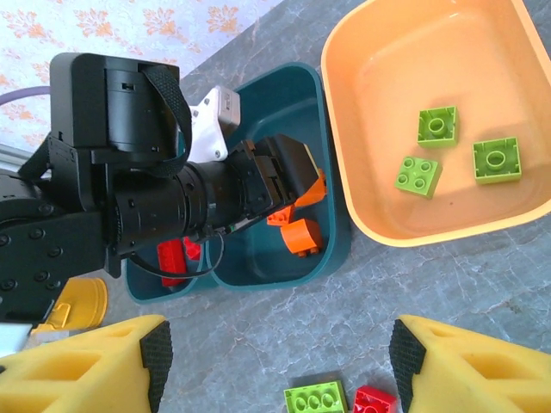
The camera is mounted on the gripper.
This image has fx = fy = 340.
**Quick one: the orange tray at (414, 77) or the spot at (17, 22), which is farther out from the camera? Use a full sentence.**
Of the two, the spot at (17, 22) and the orange tray at (414, 77), the farther is the spot at (17, 22).

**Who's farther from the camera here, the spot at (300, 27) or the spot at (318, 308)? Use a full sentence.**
From the camera's viewpoint, the farther of the spot at (300, 27) and the spot at (318, 308) is the spot at (300, 27).

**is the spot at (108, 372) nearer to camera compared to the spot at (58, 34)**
Yes

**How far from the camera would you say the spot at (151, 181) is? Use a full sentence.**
From where the picture was taken, the spot at (151, 181) is about 0.215 metres away.

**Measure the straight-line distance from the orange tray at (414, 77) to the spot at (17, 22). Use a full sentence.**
The orange tray at (414, 77) and the spot at (17, 22) sit about 0.546 metres from each other.

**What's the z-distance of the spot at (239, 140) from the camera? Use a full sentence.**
The distance between the camera and the spot at (239, 140) comes out to 0.461 metres.

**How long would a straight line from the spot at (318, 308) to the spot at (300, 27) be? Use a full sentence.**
Measured point to point, the spot at (318, 308) and the spot at (300, 27) are 0.373 metres apart.

